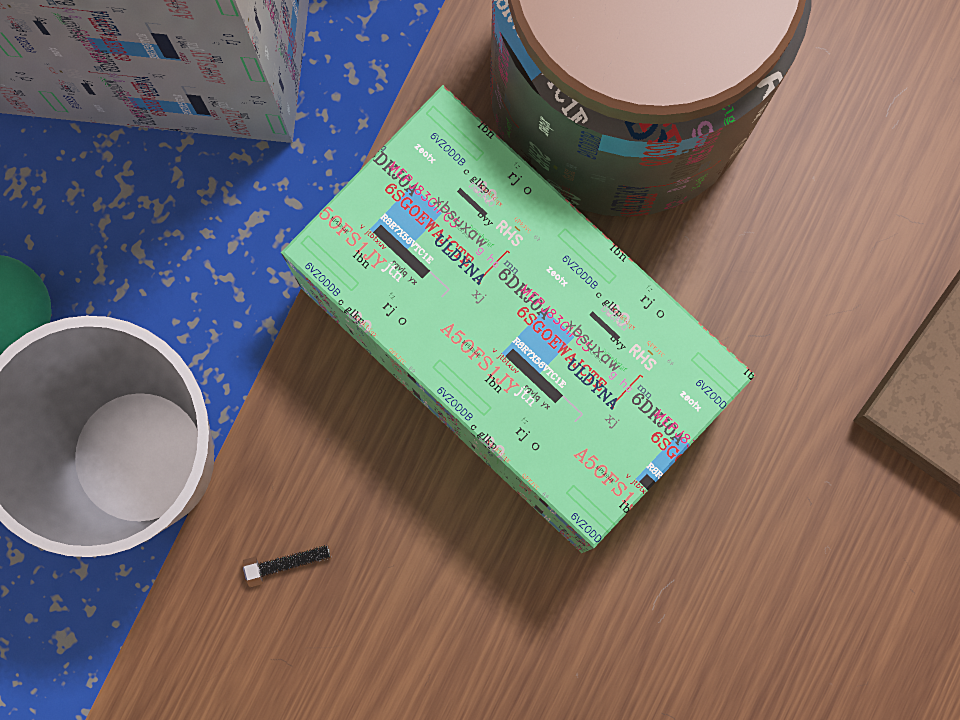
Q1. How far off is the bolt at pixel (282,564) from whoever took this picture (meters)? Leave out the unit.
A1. 0.679

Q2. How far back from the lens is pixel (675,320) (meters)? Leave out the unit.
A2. 0.619

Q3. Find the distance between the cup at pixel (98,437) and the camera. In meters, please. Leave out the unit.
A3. 0.685

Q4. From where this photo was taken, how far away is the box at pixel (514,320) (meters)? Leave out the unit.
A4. 0.619

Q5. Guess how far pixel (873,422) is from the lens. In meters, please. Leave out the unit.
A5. 0.670

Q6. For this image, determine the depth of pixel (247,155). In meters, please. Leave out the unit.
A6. 0.700

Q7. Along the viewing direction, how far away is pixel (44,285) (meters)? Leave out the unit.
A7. 0.678

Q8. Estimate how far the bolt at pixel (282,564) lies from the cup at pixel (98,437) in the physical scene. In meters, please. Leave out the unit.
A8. 0.072

